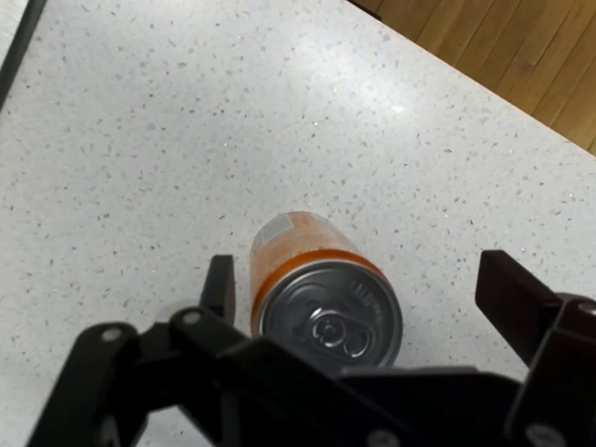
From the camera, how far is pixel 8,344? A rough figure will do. 26 centimetres.
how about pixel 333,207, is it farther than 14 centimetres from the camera Yes.
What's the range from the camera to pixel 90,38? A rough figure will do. 24 centimetres.
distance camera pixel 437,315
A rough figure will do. 29 centimetres.
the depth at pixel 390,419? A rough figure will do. 8 centimetres.
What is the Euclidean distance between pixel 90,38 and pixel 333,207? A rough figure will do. 16 centimetres.
